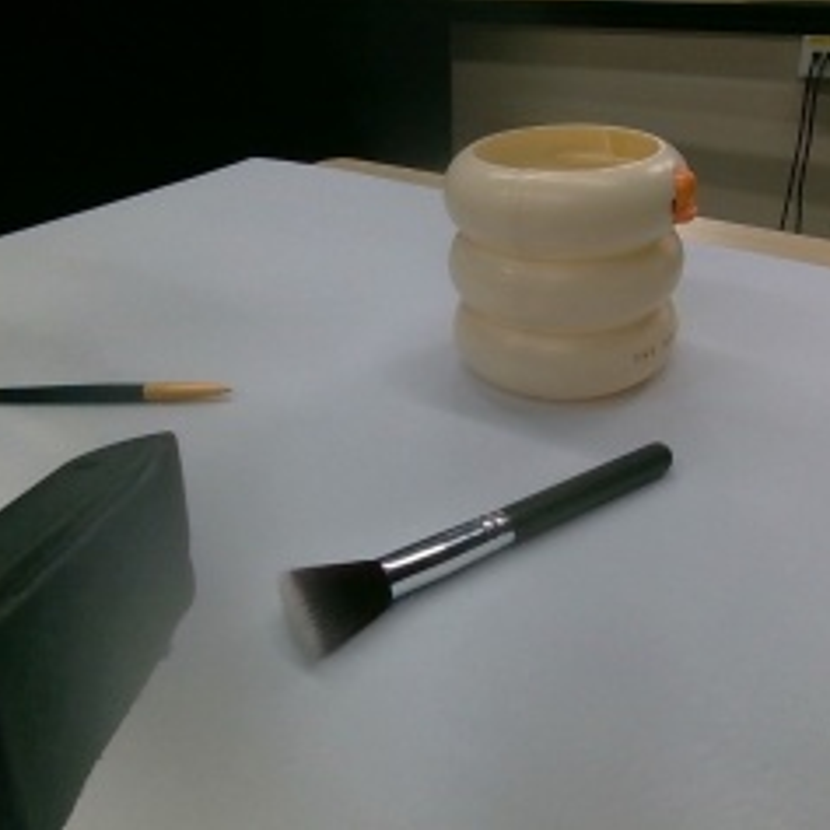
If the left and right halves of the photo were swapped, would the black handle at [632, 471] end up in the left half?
yes
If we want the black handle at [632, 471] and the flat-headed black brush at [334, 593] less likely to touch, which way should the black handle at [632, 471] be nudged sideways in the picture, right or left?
right
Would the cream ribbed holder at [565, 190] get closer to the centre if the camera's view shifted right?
yes
